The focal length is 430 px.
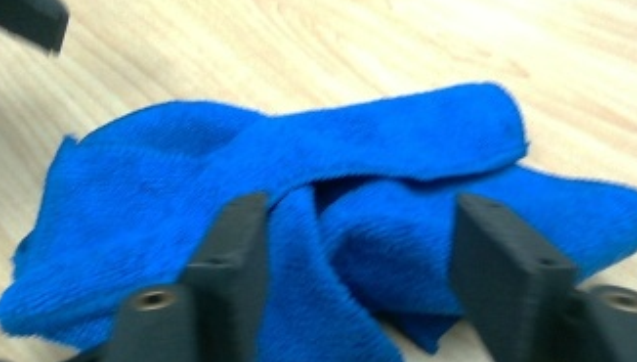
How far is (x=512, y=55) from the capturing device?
0.824ft

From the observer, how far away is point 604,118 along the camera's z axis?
0.22 m

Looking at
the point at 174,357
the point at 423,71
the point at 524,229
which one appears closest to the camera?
the point at 174,357

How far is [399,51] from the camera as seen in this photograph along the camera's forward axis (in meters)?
0.25

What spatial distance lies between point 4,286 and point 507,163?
0.645ft

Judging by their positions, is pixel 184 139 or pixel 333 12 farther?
pixel 333 12

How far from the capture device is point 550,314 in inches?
2.64

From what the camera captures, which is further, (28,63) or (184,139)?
(28,63)

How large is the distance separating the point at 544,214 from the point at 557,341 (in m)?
0.07

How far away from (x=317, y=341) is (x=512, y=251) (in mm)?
63

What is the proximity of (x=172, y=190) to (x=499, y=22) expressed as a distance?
23.0 centimetres

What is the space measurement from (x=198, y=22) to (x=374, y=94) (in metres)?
0.13

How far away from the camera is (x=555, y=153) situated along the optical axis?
201mm

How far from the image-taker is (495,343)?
0.248 feet

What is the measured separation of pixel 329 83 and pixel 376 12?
0.263 feet

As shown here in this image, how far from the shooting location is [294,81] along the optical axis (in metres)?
0.23

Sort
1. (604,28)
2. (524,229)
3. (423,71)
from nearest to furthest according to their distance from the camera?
(524,229) → (423,71) → (604,28)

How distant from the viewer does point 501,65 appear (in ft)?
0.80

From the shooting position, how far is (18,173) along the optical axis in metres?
0.19

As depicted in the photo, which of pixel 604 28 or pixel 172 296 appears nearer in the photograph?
pixel 172 296

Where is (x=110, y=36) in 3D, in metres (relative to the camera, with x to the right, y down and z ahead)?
(-0.127, -0.088, 0.264)

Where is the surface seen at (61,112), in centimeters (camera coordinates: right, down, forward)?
(-13.2, -3.5, 22.0)

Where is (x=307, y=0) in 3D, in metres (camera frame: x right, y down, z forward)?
(-0.007, -0.121, 0.291)
